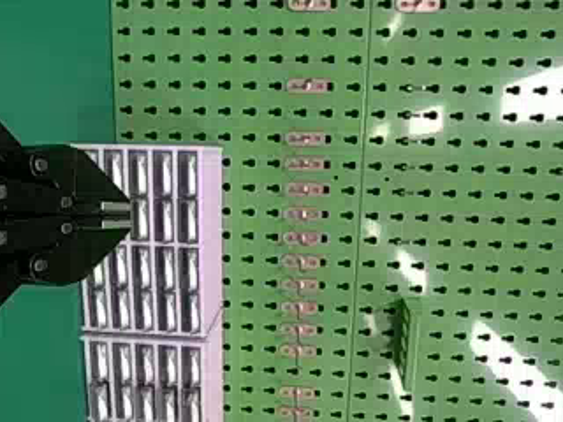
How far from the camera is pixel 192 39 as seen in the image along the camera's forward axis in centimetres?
72.8

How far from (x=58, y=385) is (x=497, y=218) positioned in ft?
2.822

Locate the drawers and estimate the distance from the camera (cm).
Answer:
(145, 264), 64.1 cm

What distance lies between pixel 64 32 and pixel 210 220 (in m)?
0.379

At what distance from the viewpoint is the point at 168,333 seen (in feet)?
2.174

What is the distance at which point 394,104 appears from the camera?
72.4 centimetres

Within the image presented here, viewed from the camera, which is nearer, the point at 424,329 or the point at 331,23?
the point at 331,23

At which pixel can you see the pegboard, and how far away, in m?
[454,218], 0.751 m

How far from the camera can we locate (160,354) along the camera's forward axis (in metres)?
0.664

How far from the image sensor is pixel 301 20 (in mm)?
711

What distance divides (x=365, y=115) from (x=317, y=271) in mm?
326

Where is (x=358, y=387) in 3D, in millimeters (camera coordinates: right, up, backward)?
(166, -384, -819)

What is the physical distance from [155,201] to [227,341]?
0.366 meters

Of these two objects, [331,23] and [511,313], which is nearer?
[331,23]

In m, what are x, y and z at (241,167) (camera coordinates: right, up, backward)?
(-0.079, 0.086, -0.760)

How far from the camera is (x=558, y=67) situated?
2.286 ft

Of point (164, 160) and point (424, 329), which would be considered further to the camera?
point (424, 329)

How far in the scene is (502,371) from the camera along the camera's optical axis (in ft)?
2.602

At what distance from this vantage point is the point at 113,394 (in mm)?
672
